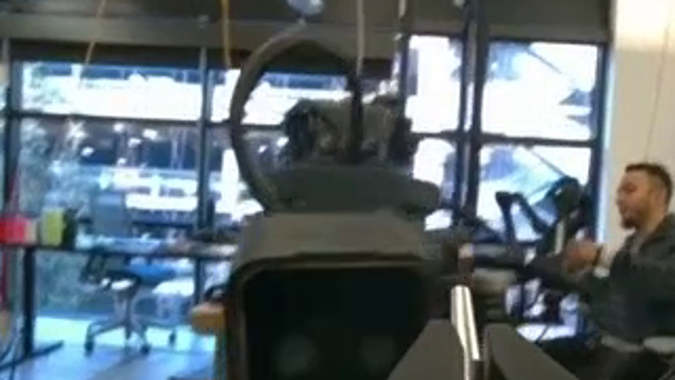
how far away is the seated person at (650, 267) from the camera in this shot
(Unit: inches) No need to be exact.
Its depth is about 82 in.
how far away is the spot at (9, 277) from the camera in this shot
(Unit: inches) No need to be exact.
Its depth is about 166 in.
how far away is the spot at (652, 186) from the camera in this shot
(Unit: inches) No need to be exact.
Its depth is about 85 in.
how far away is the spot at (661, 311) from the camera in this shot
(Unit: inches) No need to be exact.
Its depth is about 82 in.
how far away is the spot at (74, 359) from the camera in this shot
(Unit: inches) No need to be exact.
Its depth is about 169 in.
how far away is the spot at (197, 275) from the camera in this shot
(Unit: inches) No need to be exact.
Its depth is about 163 in.
